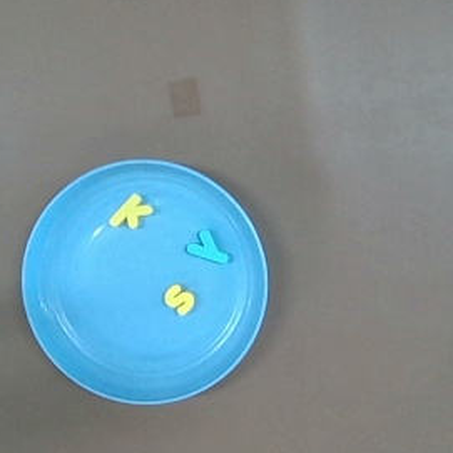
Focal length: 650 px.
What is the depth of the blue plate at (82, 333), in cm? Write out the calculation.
True span ≈ 19.8 cm
Edges: (22, 282), (268, 282)
Apparent span = 268 - 22 = 246 px
Depth = focal length × true span / apparent span = 650 × 19.8 / 246 = 52.3 cm
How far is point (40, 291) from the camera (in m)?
0.529
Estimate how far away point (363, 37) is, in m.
0.523
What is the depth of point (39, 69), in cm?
53.3
